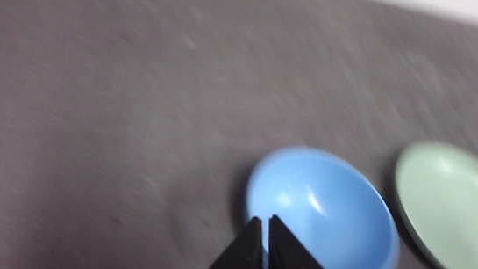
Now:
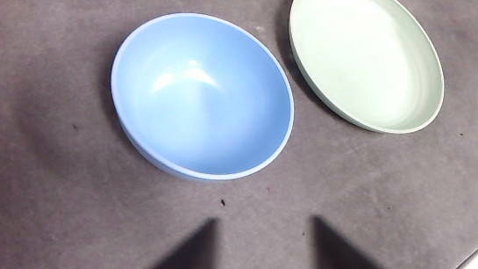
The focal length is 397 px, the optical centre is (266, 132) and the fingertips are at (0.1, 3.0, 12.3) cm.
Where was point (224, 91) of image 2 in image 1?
[330, 221]
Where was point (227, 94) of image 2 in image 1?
[333, 224]
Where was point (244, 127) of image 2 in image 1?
[343, 252]
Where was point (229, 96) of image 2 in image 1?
[334, 225]
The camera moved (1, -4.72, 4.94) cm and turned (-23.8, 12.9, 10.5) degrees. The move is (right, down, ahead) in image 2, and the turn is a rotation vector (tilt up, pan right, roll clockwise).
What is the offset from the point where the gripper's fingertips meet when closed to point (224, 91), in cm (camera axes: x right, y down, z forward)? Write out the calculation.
Same point in image 1: (330, 221)
Lens distortion: small
Without the rotation = (330, 221) rotated by (23.8, -12.9, -10.5) degrees = (239, 49)
Parallax in y = 49 - 91 = -42 px
Pixels from centre = 49 - 132 = -83 px
Depth = (focal length * move down - pixels from centre * move ahead) / parallax = (397 * (-4.72) - (-83) * 4.94) / (-42) = (-1873.84 - (-410.02)) / (-42) = -1463.82 / (-42) = 34.9 cm
Right of the camera = (x - centre x) * depth / focal length = (224 - 266) * 34.9 / 397 = -3.7 cm
Down from the camera = (y - centre y) * depth / focal length = (91 - 132) * 34.9 / 397 = -3.6 cm
Offset = (right, down, depth) - fingertips = (-3.7, -3.6, 34.9) - (0.1, 3.0, 12.3) = (-3.8, -6.6, 22.6) cm
Would closing now pinch that exact spot? no
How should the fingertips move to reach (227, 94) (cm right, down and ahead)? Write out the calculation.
Same point in image 1: (333, 224)
Lens distortion: small
Without the rotation = (333, 224) rotated by (23.8, -12.9, -10.5) degrees = (242, 51)
Parallax in y = 51 - 94 = -43 px
Pixels from centre = 51 - 132 = -81 px
Depth = (focal length * move down - pixels from centre * move ahead) / parallax = (397 * (-4.72) - (-81) * 4.94) / (-43) = (-1873.84 - (-400.14)) / (-43) = -1473.7 / (-43) = 34.3 cm
Right of the camera = (x - centre x) * depth / focal length = (227 - 266) * 34.3 / 397 = -3.4 cm
Down from the camera = (y - centre y) * depth / focal length = (94 - 132) * 34.3 / 397 = -3.3 cm
Offset = (right, down, depth) - fingertips = (-3.4, -3.3, 34.3) - (0.1, 3.0, 12.3) = (-3.5, -6.3, 22.0) cm
Would closing now pinch that exact spot? no
